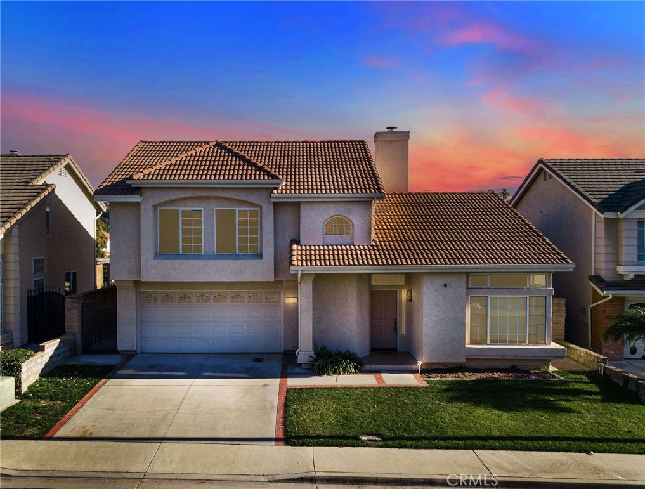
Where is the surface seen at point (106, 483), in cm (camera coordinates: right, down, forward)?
(-372, 413, 755)

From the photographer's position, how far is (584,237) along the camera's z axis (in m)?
16.8

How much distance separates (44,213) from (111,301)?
420cm

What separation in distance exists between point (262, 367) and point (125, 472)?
6.03m

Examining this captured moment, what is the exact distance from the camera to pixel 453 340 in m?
13.4

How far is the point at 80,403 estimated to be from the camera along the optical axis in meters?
10.7

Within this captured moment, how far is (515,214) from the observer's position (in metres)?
16.0

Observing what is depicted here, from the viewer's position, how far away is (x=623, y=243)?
1562 centimetres

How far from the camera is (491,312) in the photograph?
13.7 m

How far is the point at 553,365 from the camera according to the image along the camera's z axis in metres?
14.4

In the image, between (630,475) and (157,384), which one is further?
(157,384)

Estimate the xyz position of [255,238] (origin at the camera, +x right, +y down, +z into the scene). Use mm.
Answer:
(-2236, -190, 14562)

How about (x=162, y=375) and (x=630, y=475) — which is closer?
(x=630, y=475)

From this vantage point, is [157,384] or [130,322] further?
[130,322]

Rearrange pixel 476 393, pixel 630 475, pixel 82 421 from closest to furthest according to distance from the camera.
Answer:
pixel 630 475 → pixel 82 421 → pixel 476 393

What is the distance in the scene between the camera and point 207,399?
11.1 metres

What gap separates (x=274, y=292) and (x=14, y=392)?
7.66m

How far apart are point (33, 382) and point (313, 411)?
7.84 meters

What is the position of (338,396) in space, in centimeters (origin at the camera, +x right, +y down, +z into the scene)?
(41, 388, 1122)

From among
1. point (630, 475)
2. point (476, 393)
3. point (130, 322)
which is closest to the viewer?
point (630, 475)

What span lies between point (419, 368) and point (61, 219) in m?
15.4

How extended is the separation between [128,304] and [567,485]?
13117 mm

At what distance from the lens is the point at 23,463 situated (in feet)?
26.6
